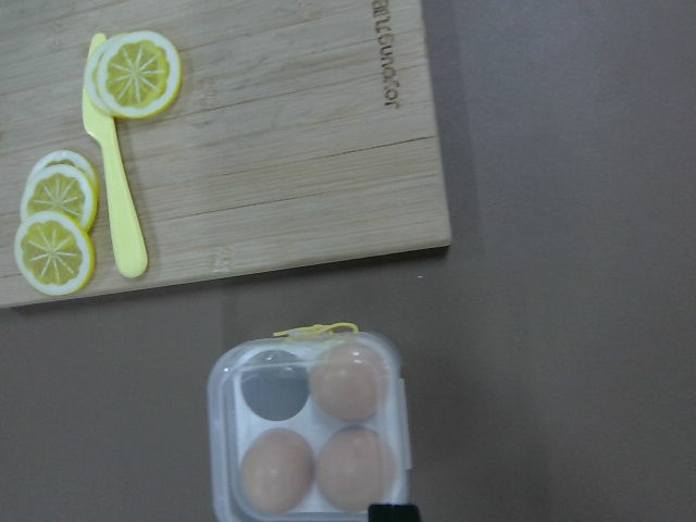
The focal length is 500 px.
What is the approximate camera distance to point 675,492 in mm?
273

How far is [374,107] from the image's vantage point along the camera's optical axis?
1.018 feet

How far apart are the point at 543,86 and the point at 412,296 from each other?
0.150 meters

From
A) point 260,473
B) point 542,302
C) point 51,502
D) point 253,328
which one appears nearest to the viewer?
point 260,473

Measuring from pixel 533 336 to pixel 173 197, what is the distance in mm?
246

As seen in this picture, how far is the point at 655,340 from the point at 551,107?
14.8 cm

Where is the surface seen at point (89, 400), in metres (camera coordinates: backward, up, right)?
(-0.359, -0.101, -0.185)

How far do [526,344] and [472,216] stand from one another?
0.270 feet

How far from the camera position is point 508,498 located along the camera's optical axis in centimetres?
29.1

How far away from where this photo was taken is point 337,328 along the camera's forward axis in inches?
12.64

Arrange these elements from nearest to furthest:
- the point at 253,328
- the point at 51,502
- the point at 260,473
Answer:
the point at 260,473 < the point at 253,328 < the point at 51,502

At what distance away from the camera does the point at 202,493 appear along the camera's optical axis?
1.098 ft

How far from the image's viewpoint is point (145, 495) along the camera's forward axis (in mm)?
344

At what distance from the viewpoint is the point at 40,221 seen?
346 mm

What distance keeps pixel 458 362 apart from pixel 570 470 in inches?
3.35

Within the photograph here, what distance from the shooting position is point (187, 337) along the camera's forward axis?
1.134 feet

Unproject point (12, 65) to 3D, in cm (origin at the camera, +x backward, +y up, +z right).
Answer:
(-38.0, 14.7, -25.6)

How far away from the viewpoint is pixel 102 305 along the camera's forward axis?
1.189 ft

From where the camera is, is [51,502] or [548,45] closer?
[548,45]

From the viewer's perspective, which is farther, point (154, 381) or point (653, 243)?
point (154, 381)

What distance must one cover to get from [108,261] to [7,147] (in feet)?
0.420

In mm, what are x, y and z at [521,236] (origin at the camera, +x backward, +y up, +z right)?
(-301, 14, 103)

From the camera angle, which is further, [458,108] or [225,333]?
[225,333]
